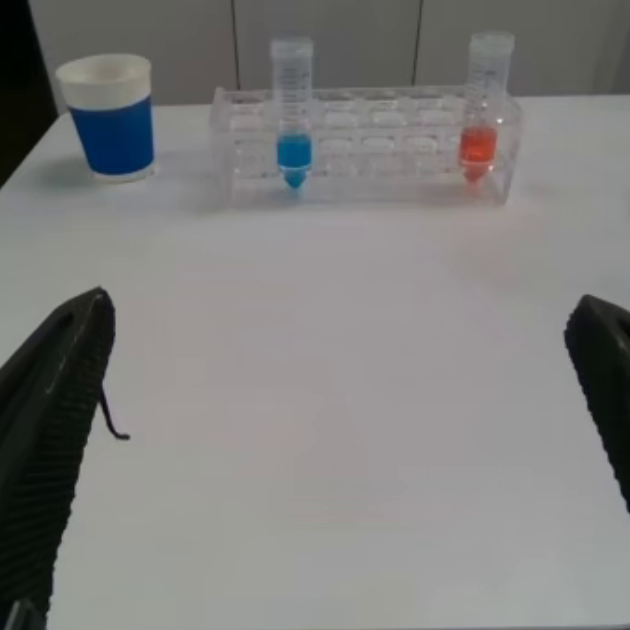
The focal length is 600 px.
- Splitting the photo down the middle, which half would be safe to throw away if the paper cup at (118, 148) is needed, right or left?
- right
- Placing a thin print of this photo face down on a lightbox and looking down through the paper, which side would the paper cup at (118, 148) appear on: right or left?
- right
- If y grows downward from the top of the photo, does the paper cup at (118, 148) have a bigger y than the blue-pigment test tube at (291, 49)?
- yes
